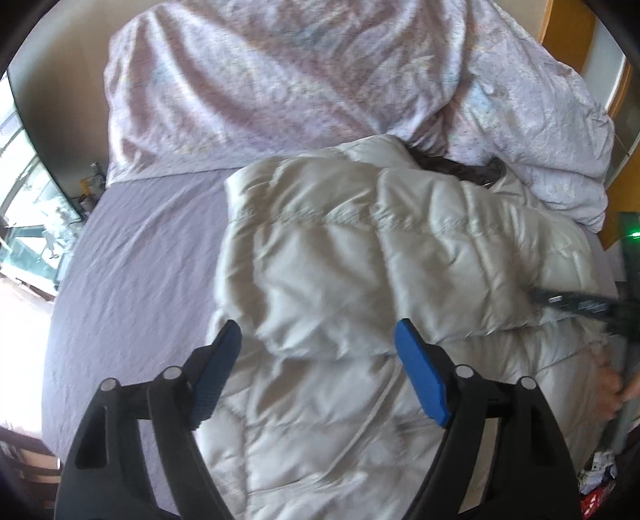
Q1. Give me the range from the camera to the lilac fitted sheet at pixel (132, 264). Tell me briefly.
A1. Around 23cm.

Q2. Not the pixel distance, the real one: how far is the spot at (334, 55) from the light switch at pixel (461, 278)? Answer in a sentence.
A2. I don't see the light switch anywhere in the frame.

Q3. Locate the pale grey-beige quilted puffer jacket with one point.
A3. (359, 280)

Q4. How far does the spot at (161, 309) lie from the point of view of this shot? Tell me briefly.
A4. Around 21cm.

